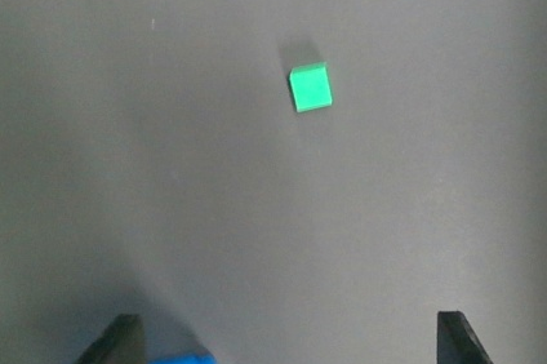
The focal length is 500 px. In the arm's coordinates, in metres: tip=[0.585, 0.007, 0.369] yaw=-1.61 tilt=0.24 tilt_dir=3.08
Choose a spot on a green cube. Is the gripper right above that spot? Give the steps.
Green cube: pixel (310, 79)
Where the gripper would land: (314, 106)
Gap right in the picture ≈ -0.003 m
Gap up in the picture ≈ 0.027 m
Picture right, in the arm's axes = (cos(yaw), sin(yaw)) = (cos(-1.61), sin(-1.61)) = (-0.039, -0.999)
Picture up, in the arm's axes = (-sin(yaw), cos(yaw)) = (0.999, -0.039)
Move = gap right × picture right + gap up × picture up = -0.003 × (-0.039, -0.999) + 0.027 × (0.999, -0.039) = (0.027, 0.002) m
Goal = tip + move = (0.585, 0.007) + (0.027, 0.002) = (0.612, 0.009) m
Length of the move = √(0.027² + 0.002²) = 0.027 m
Lined up (within 0.02 m)? 0.027 ≥ 0.02, so no
